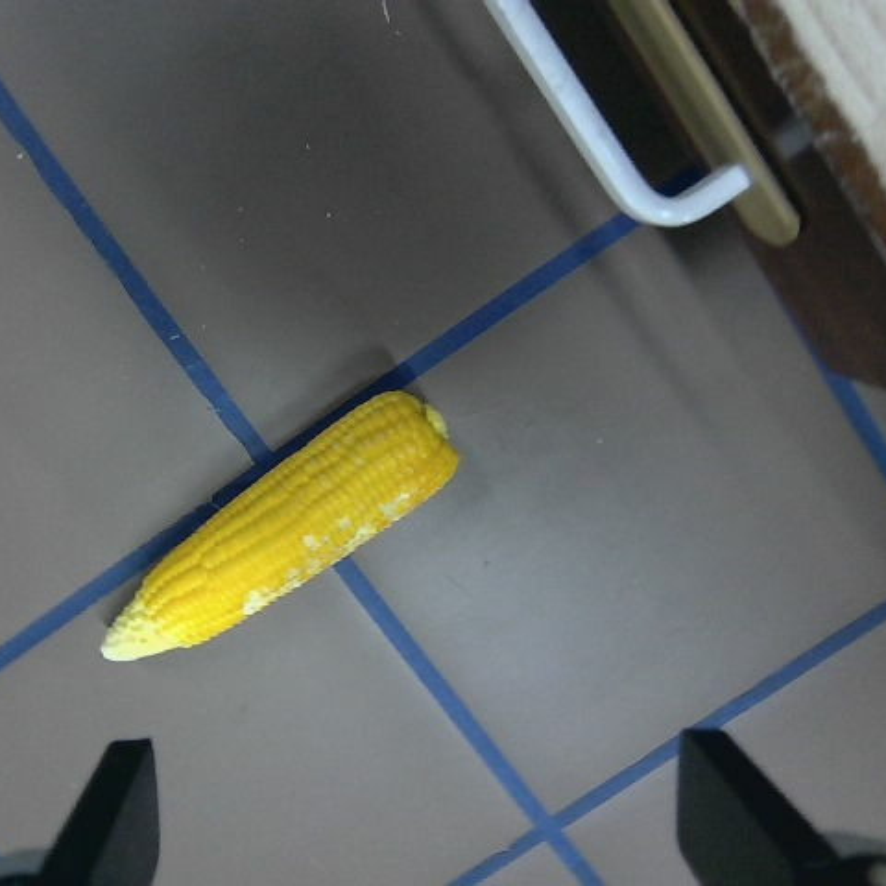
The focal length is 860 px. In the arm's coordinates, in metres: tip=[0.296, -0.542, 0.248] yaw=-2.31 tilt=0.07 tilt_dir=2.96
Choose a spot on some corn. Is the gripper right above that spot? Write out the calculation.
Corn: at (383, 460)
Where the gripper would land: (361, 505)
Offset right in the image ≈ 0.010 m
Offset up in the image ≈ 0.019 m
Image right, in the arm's axes = (cos(yaw), sin(yaw)) = (cos(-2.31), sin(-2.31)) = (-0.674, -0.739)
Image up, in the arm's axes = (-sin(yaw), cos(yaw)) = (0.739, -0.674)
Move = offset right × image right + offset up × image up = 0.010 × (-0.674, -0.739) + 0.019 × (0.739, -0.674) = (0.007, -0.020) m
Target = tip + move = (0.296, -0.542) + (0.007, -0.020) = (0.303, -0.562) m
Distance to move = √(0.007² + (-0.020)²) = 0.021 m
Lined up (within 0.02 m)? 0.021 ≥ 0.02, so no
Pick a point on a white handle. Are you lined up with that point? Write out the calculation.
White handle: at (658, 213)
Where the gripper would land: (361, 505)
Offset right in the image ≈ 0.081 m
Offset up in the image ≈ 0.106 m
Image right, in the arm's axes = (cos(yaw), sin(yaw)) = (cos(-2.31), sin(-2.31)) = (-0.674, -0.739)
Image up, in the arm's axes = (-sin(yaw), cos(yaw)) = (0.739, -0.674)
Move = offset right × image right + offset up × image up = 0.081 × (-0.674, -0.739) + 0.106 × (0.739, -0.674) = (0.024, -0.131) m
Target = tip + move = (0.296, -0.542) + (0.024, -0.131) = (0.320, -0.673) m
Distance to move = √(0.024² + (-0.131)²) = 0.133 m
Lined up (within 0.02 m)? 0.133 ≥ 0.02, so no
